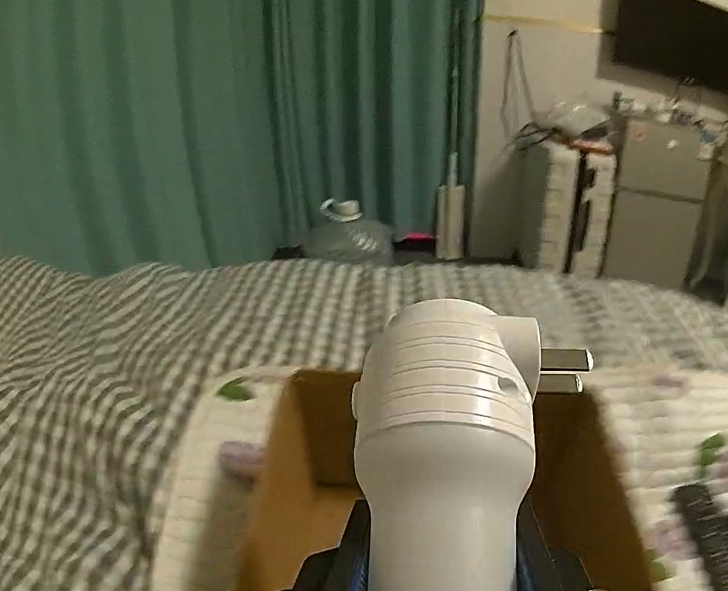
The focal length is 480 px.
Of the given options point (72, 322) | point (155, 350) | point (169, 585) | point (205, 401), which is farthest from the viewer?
point (72, 322)

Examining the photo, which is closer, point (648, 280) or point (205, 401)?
point (205, 401)

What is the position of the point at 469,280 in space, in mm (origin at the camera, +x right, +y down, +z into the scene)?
(119, -19, 534)

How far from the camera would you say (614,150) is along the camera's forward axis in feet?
5.11

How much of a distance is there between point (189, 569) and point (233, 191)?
165.8 centimetres

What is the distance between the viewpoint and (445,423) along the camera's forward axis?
0.09 m

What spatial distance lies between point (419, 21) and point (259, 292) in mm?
1826

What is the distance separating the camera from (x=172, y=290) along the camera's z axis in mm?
579

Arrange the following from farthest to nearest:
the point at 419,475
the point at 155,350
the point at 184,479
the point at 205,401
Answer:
1. the point at 155,350
2. the point at 205,401
3. the point at 184,479
4. the point at 419,475

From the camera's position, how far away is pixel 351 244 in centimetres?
159.3

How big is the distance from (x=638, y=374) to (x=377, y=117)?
6.368 feet

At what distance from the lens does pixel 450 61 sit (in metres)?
1.92

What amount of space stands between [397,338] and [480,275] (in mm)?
449

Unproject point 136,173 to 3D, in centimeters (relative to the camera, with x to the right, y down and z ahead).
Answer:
(-62.2, -35.6, 116.9)

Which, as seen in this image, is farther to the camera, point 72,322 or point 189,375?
point 72,322

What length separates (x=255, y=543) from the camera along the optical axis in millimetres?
193

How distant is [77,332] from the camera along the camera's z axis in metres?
0.54

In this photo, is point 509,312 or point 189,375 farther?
point 509,312

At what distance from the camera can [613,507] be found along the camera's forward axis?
0.671 feet

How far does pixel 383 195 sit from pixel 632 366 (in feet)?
6.41

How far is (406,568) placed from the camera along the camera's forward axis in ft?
0.26

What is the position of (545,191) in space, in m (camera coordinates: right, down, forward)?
(0.652, -0.409, 1.647)

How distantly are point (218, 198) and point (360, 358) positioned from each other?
138.5 centimetres
